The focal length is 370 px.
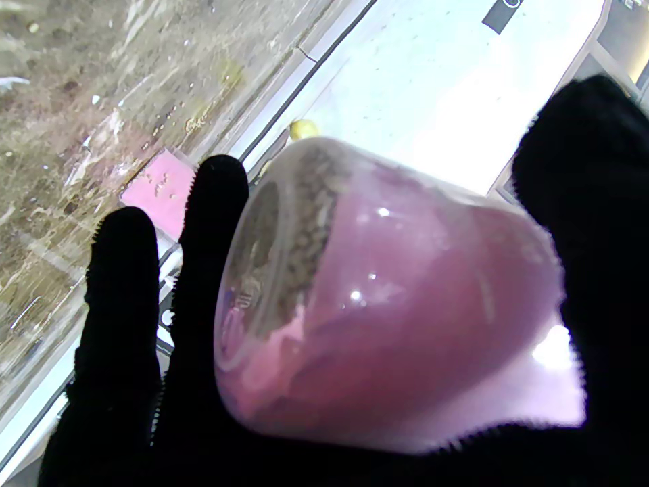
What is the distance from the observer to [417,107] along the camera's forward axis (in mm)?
563

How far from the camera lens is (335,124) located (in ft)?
1.779

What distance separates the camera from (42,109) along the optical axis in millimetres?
123

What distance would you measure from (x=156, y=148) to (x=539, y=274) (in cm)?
24.3

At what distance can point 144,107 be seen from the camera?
0.632ft

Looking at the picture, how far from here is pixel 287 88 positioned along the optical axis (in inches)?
21.93

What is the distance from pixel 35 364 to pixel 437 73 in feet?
2.087

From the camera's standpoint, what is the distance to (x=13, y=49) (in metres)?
0.098

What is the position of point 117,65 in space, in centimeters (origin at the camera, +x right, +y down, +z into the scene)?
(-8.7, -7.5, 14.7)

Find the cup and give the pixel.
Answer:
(374, 290)

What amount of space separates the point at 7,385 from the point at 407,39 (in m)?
0.655

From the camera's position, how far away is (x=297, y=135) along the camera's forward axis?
0.537 m

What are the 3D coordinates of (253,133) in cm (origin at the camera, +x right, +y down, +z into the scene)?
(-10.5, -16.1, 53.2)

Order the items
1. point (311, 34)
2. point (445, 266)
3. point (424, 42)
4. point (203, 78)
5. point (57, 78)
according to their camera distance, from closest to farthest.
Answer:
point (445, 266)
point (57, 78)
point (203, 78)
point (311, 34)
point (424, 42)

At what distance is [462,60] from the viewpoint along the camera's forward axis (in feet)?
1.917

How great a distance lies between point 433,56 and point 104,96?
1.785 feet

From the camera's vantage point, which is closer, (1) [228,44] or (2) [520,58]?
(1) [228,44]

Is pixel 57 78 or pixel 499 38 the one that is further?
pixel 499 38
